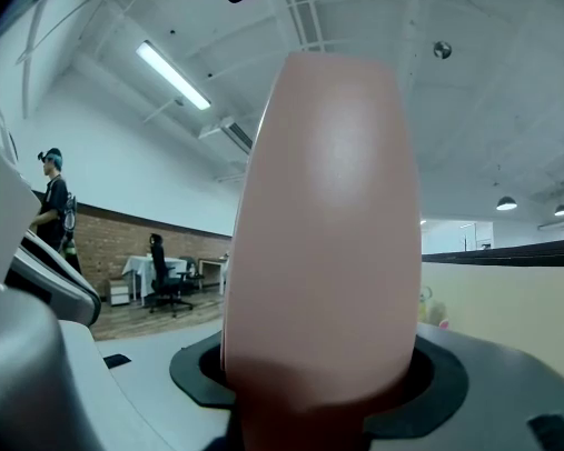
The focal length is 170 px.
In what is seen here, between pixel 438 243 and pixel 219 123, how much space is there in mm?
6293

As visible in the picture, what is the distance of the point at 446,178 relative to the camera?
10.399ft

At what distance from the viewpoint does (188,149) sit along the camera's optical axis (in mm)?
3466

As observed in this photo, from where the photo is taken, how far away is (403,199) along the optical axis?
0.179ft

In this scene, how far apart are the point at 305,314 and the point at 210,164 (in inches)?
184.07

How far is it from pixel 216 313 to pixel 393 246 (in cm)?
295.1

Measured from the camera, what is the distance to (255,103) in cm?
257.3

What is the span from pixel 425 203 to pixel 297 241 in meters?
5.256

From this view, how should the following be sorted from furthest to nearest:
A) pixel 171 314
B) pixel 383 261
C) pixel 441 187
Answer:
pixel 441 187 → pixel 171 314 → pixel 383 261

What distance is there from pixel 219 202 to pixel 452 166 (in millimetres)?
6306

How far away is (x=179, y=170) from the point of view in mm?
3347

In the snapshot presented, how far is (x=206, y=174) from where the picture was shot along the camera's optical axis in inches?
157.42

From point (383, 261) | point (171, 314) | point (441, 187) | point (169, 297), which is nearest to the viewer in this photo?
point (383, 261)

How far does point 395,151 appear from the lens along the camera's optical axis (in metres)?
0.059

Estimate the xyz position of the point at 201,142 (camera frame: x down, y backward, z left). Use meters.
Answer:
(-1.784, -3.397, 1.774)

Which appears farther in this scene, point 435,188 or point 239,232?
point 435,188

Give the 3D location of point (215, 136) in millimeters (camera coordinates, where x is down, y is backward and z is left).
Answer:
(-1471, -2598, 1135)

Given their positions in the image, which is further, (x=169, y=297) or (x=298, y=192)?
(x=169, y=297)

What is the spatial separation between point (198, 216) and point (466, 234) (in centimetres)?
754.0

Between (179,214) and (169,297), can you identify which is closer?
(169,297)

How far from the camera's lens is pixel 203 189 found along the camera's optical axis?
3952 mm

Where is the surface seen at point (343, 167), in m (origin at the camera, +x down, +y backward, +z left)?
(-0.023, -0.061, -0.023)

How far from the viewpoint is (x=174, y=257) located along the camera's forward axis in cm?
340.5
